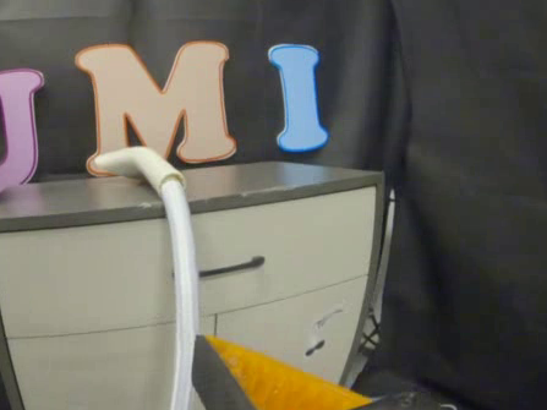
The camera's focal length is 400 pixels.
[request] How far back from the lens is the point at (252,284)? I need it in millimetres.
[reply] Approx. 486 millimetres.
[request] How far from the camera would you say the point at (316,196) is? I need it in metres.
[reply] Approx. 0.520 metres.
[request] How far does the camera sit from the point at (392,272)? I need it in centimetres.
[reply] Approx. 138.4 centimetres.
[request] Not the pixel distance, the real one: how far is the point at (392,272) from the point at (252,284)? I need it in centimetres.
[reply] Approx. 102.3 centimetres.
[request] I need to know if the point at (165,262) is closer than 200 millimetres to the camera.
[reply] No.
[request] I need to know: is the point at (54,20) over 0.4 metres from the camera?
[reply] Yes.
